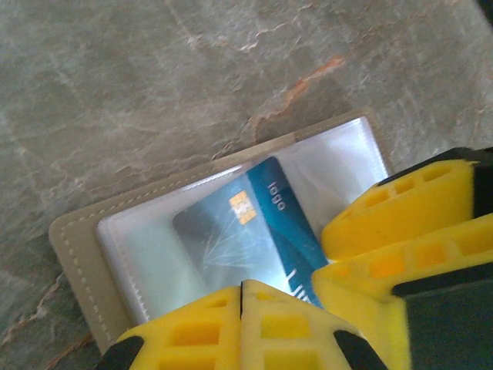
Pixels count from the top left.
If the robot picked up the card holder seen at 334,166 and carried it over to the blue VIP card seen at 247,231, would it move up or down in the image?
down
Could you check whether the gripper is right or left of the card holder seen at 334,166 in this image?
left
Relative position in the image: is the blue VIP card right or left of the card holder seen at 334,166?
left
